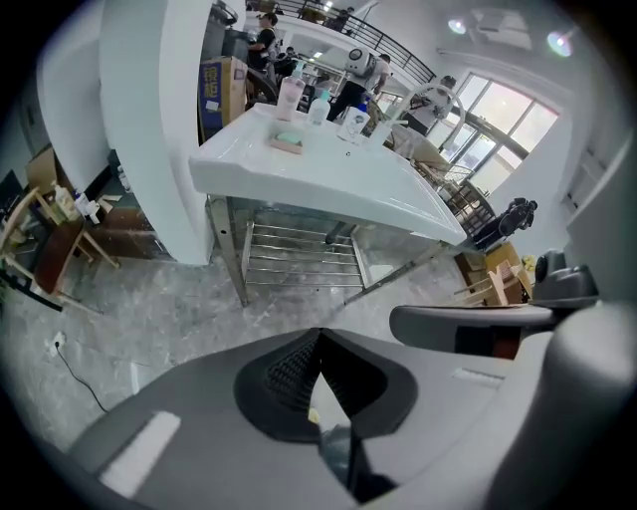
distance from camera to the white counter at pixel (338, 189) - 0.22 metres
the little dish at pixel (287, 148) observed depth - 0.35 metres
depth of the surface at (402, 162) - 0.61 metres
the surface at (338, 247) vs the surface at (292, 199) farther - The surface at (338, 247)
distance camera to the surface at (250, 267) - 0.93 metres
the surface at (255, 259) vs the surface at (431, 276) farther - The surface at (431, 276)
